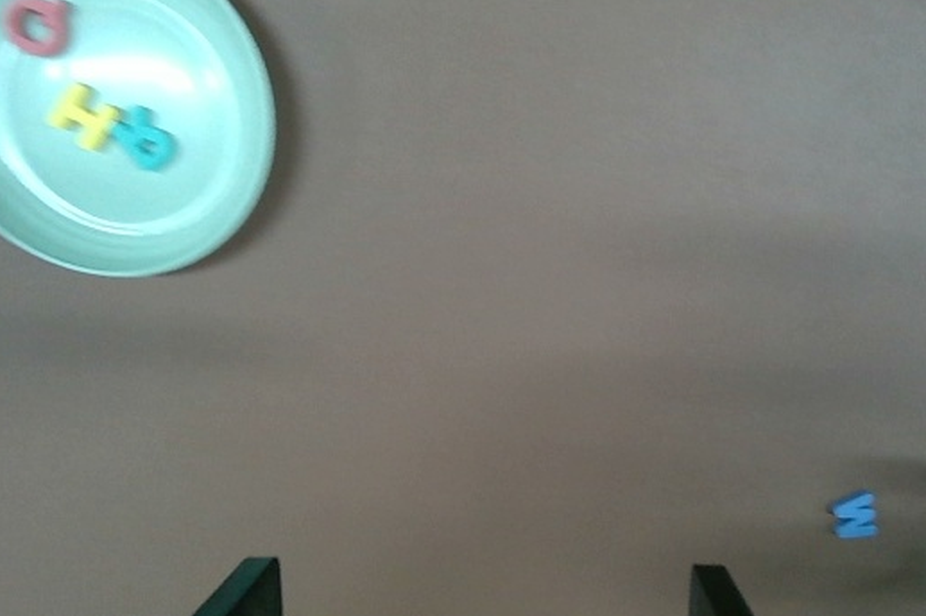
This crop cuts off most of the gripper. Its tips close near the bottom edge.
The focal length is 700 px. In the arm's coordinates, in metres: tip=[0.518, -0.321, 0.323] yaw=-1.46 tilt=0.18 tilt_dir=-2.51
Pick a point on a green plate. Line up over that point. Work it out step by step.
Green plate: at (124, 174)
Where the gripper would land: (471, 310)
Error right in the picture ≈ -0.213 m
Error up in the picture ≈ 0.097 m
Picture right, in the arm's axes = (cos(yaw), sin(yaw)) = (cos(-1.46), sin(-1.46)) = (0.111, -0.994)
Picture up, in the arm's axes = (-sin(yaw), cos(yaw)) = (0.994, 0.111)
Move = error right · picture right + error up · picture up = -0.213 · (0.111, -0.994) + 0.097 · (0.994, 0.111) = (0.073, 0.222) m
New position = tip + move = (0.518, -0.321) + (0.073, 0.222) = (0.591, -0.099) m
Length of the move = √(0.073² + 0.222²) = 0.234 m
Lined up to begin with (within 0.02 m)? 0.234 ≥ 0.02, so no
